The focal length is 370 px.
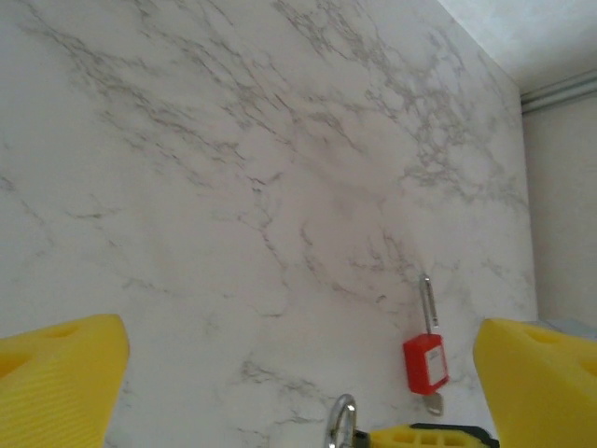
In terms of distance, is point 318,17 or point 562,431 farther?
point 318,17

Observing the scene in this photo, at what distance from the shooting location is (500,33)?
54.1 cm

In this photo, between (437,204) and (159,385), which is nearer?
(159,385)

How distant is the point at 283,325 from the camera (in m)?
0.254

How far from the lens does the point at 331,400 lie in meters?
0.275

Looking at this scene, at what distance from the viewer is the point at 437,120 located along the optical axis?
0.442 m

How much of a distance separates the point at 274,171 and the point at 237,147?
0.110ft

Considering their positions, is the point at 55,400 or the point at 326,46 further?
the point at 326,46

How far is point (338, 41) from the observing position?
13.11 inches

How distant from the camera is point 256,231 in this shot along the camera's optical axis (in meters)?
0.249

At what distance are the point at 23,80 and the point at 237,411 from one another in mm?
213

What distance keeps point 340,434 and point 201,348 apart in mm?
92

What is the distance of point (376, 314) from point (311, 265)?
0.289 feet

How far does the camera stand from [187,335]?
209 mm

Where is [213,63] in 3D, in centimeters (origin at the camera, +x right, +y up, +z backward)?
(-5.6, 10.6, -24.3)

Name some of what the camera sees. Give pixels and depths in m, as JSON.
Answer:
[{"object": "red padlock", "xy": [425, 362], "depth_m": 0.328}, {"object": "small silvery key", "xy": [434, 404], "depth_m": 0.340}]

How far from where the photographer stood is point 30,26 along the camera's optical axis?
0.177m

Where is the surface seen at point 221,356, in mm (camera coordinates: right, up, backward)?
(-46, -81, -221)
